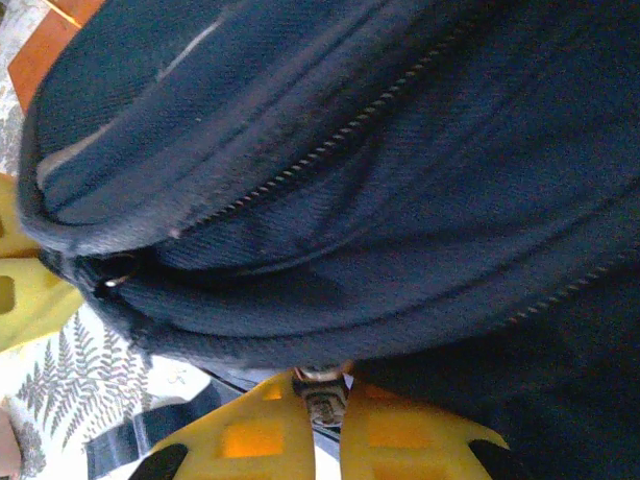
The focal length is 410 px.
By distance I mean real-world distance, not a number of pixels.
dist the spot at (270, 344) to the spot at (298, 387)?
1.7 centimetres
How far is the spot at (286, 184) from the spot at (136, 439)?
25.0 centimetres
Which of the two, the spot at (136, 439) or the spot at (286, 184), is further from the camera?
the spot at (136, 439)
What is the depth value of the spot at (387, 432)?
6.8 centimetres
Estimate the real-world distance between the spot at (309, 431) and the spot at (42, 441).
33.2 centimetres
